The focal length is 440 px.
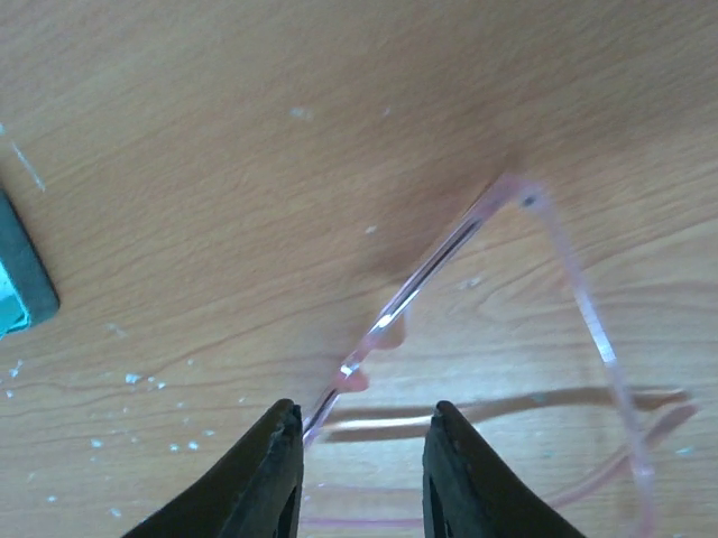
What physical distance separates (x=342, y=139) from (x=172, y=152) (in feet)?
0.229

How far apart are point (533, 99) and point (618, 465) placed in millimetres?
128

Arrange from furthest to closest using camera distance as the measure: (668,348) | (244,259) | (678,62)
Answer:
(244,259), (668,348), (678,62)

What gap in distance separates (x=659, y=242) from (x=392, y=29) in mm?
103

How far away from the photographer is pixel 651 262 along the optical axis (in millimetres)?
131

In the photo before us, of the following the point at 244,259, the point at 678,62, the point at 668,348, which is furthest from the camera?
the point at 244,259

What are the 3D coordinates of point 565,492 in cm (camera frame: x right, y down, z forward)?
(7.7, 8.4, 16.1)

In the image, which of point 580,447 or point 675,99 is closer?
point 675,99

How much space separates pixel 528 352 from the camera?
0.150m

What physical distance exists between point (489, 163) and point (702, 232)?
64mm

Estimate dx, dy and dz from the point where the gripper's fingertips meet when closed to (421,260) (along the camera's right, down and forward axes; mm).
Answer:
(20, -35, 56)

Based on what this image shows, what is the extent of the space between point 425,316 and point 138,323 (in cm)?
13.2

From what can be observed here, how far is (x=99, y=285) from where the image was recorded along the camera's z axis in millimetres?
200

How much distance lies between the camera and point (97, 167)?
0.181 metres

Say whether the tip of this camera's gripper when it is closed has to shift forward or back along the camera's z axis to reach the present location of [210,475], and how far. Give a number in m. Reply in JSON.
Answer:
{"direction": "back", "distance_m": 0.037}

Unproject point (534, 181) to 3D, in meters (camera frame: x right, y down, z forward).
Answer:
(0.054, -0.026, 0.134)

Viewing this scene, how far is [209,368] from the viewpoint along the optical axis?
0.195m

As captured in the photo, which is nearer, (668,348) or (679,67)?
(679,67)

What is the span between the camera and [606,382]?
0.477ft

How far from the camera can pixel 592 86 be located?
0.122 meters

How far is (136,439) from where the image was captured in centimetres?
22.4

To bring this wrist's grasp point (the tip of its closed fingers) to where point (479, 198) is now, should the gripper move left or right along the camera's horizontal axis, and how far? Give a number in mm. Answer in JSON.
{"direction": "right", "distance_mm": 37}

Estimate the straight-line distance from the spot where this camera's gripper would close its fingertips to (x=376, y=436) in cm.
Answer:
9.2

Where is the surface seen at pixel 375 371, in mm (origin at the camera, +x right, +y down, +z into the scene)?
(6, 41, 170)

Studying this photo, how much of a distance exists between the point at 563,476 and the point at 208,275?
0.516ft

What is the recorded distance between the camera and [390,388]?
0.170 m

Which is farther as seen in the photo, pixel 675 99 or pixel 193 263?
pixel 193 263
